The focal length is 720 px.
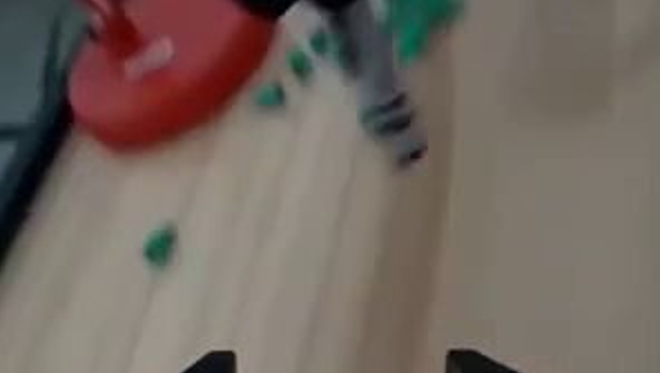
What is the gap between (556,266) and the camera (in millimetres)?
274

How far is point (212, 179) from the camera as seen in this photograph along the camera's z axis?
0.392 meters

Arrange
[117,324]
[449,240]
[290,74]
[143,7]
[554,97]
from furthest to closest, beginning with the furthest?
[143,7] → [290,74] → [117,324] → [554,97] → [449,240]

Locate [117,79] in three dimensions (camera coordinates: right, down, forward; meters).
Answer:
(-0.133, -0.066, 0.450)

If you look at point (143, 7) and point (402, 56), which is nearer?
point (402, 56)

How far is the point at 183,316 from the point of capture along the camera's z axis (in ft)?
1.107

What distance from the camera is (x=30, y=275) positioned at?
0.411 m

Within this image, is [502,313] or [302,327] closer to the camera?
[502,313]

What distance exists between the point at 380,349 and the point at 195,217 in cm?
14.1

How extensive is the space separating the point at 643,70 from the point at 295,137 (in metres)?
0.166

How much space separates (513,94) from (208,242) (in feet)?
0.532

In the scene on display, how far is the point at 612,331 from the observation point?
25.0cm

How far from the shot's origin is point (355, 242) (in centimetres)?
32.2

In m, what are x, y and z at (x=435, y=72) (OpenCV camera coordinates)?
(0.052, -0.055, 0.369)

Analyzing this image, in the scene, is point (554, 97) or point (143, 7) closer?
point (554, 97)

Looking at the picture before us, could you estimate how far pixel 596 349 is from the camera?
0.248 m

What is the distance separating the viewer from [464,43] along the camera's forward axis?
37.4 centimetres

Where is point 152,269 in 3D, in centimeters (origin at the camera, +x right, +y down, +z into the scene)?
(-9.2, 4.3, 36.7)

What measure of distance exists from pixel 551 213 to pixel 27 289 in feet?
0.950

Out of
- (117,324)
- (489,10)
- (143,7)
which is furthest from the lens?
(143,7)

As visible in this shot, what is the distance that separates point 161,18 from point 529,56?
0.238m

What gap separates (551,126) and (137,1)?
1.006ft

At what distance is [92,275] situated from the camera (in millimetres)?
386
